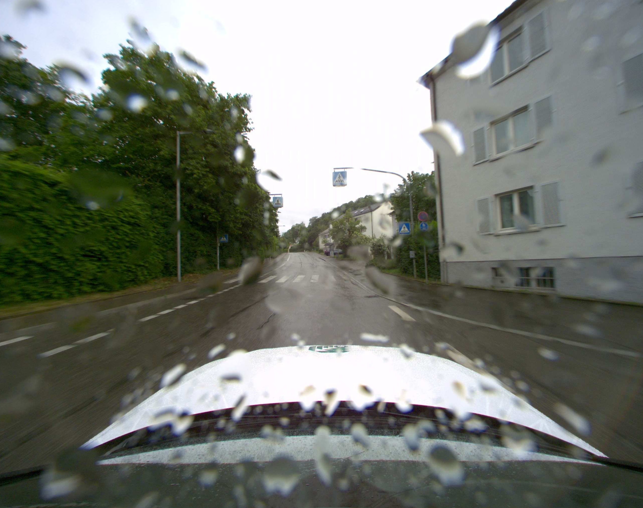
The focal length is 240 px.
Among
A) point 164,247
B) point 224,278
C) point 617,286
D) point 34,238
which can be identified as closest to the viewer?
point 617,286

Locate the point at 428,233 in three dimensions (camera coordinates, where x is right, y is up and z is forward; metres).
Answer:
(5.02, 0.95, 11.25)

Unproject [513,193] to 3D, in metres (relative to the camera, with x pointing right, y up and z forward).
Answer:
(6.82, 2.11, 8.47)

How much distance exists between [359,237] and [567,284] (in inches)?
1559

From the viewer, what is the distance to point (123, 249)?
9484 mm

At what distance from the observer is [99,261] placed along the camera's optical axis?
8598 millimetres

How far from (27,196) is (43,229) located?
921 mm

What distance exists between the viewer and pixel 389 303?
7.38 meters

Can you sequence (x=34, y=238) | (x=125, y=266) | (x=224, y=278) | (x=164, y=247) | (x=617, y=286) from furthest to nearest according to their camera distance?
(x=224, y=278) > (x=164, y=247) > (x=125, y=266) > (x=34, y=238) > (x=617, y=286)

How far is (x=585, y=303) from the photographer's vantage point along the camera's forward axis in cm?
647

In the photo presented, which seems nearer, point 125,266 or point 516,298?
point 516,298

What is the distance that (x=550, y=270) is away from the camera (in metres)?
7.72

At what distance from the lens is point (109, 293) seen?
8.76 m

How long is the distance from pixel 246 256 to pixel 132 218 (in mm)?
14746

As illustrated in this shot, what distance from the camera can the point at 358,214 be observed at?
59393 millimetres

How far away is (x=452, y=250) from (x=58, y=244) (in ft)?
44.9

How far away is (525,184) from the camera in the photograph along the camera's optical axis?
26.5ft

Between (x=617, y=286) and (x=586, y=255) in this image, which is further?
(x=586, y=255)

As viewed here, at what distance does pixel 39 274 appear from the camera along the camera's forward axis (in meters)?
7.01

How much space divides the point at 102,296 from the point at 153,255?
10.0 feet

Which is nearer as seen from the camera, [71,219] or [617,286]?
[617,286]

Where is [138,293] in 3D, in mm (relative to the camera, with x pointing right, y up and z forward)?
(-6952, -1494, 9347)

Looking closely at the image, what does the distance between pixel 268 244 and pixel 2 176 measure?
31836mm
